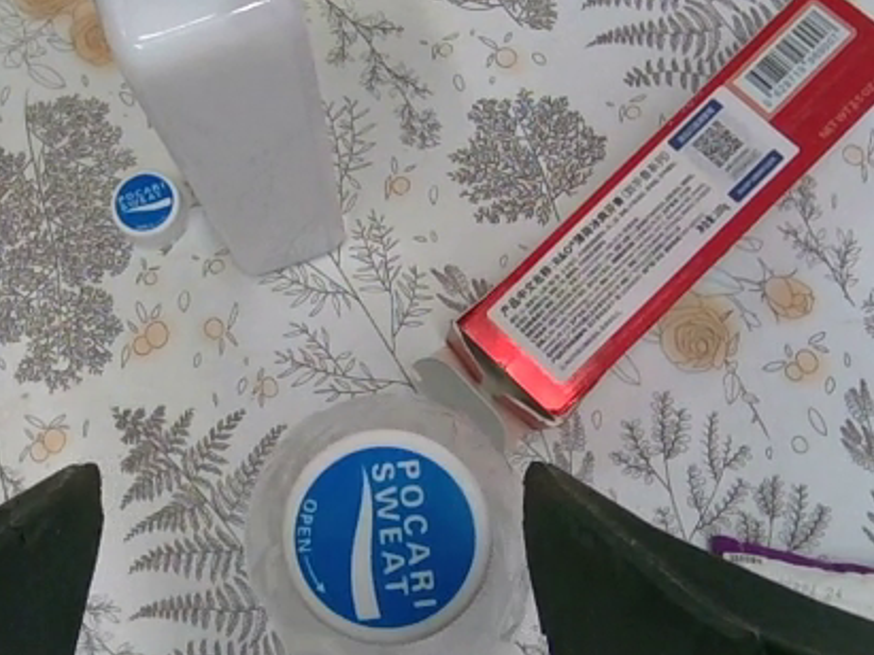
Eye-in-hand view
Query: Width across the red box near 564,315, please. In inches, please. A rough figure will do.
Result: About 2 inches.
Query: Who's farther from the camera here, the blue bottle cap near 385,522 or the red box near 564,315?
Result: The red box.
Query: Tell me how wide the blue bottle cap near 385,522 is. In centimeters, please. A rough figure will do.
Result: About 3 centimeters.
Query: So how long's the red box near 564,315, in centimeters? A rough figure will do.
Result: About 19 centimeters.
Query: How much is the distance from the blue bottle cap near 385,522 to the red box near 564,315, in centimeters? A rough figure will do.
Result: About 20 centimeters.
